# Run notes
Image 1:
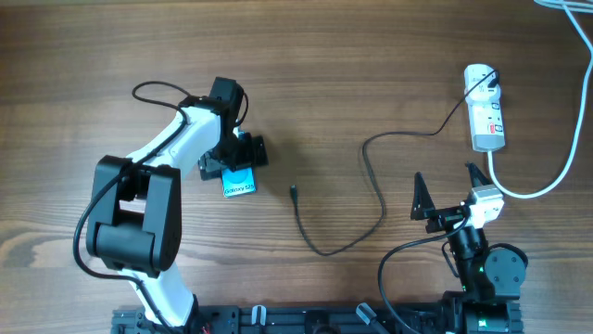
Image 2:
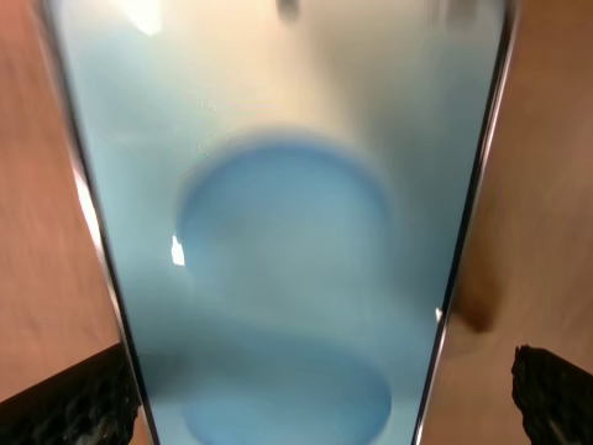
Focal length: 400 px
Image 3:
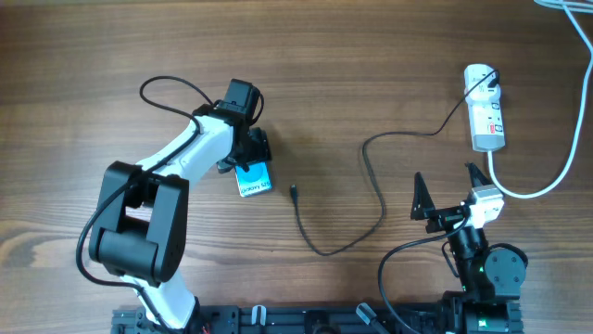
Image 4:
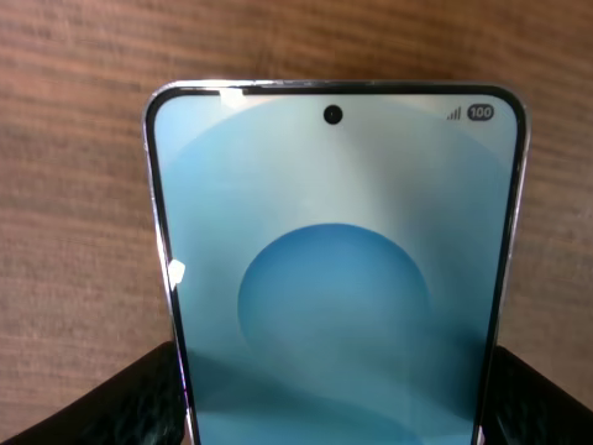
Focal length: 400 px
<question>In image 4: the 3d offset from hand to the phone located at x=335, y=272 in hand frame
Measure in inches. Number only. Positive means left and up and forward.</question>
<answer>(+0.0, +1.1, -0.2)</answer>
